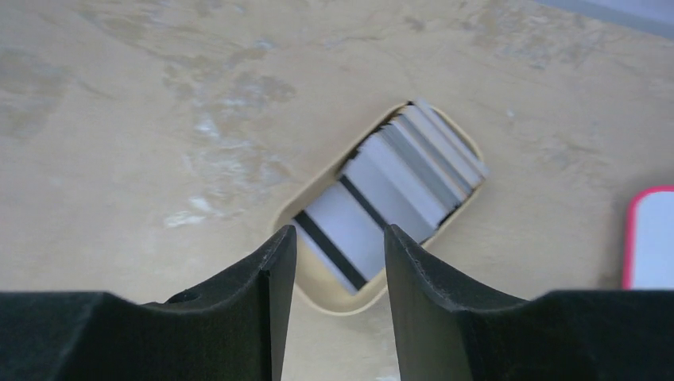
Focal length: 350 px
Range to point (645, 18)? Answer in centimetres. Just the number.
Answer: 39.5
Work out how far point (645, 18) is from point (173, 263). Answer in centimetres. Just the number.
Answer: 57.0
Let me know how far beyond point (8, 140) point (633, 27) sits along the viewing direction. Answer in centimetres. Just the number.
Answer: 8.4
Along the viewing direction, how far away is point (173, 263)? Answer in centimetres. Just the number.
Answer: 29.4
